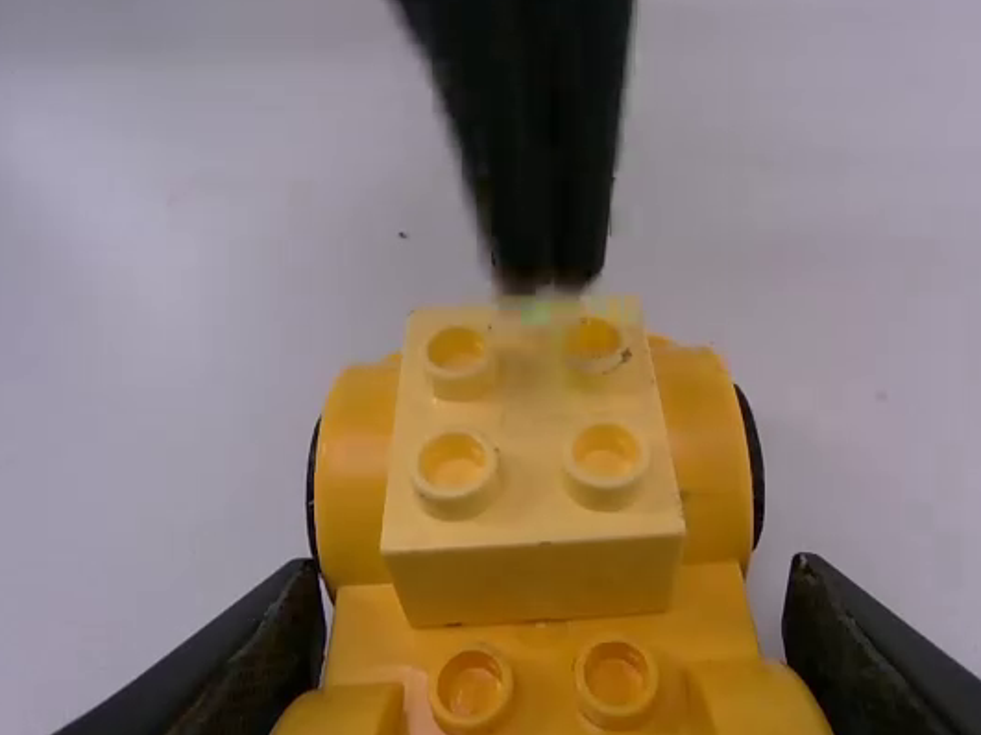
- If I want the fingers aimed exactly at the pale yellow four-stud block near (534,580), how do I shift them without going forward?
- 3 mm left and 14 mm up
